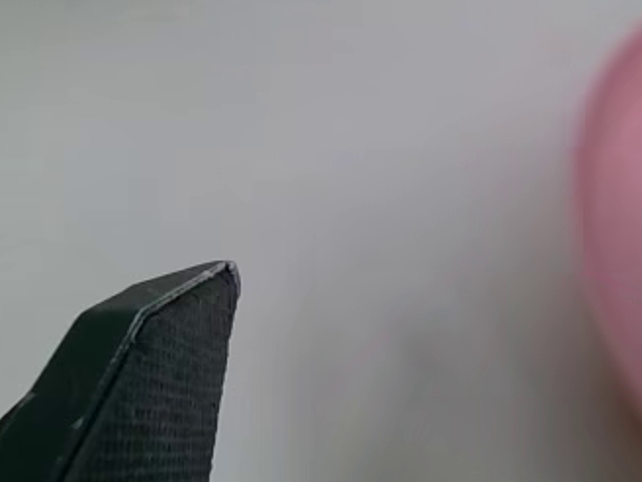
For the point at (517, 394) versus the point at (71, 418), closer to the camera is the point at (71, 418).
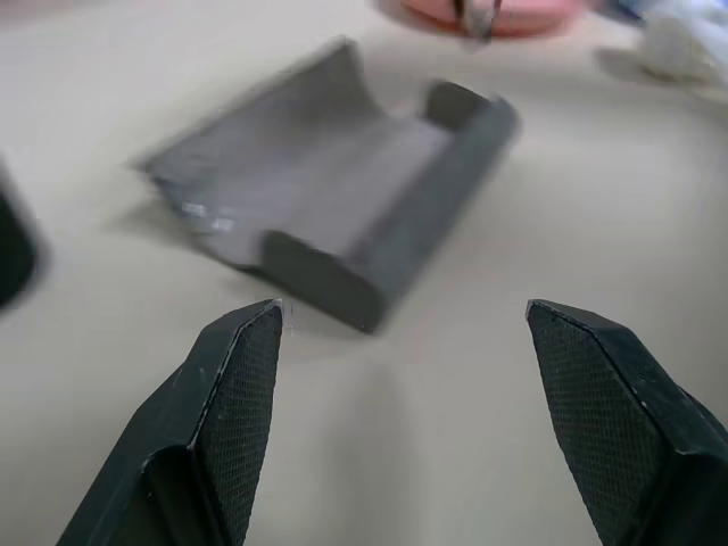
For the point at (596, 16) versus the point at (51, 243), closer to the camera is the point at (51, 243).
